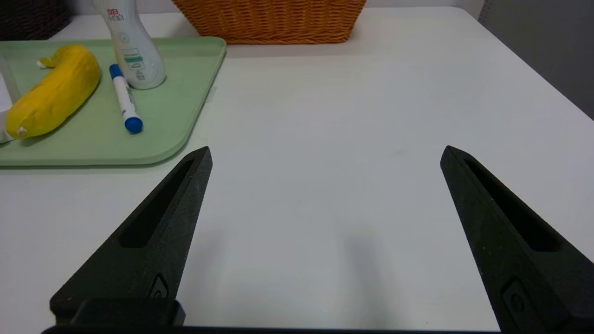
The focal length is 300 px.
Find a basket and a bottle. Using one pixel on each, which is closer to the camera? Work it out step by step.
Basket: pixel (246, 21), depth ≈ 42.0 cm
Bottle: pixel (139, 59), depth ≈ 33.5 cm
Comparison: 33.5 < 42.0
Closer: bottle
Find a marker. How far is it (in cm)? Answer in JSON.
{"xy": [132, 122], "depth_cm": 29.0}
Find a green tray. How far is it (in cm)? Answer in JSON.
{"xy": [91, 140], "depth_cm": 29.4}
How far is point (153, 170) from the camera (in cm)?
26.5
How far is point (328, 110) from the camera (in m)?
0.323
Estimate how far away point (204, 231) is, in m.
0.218
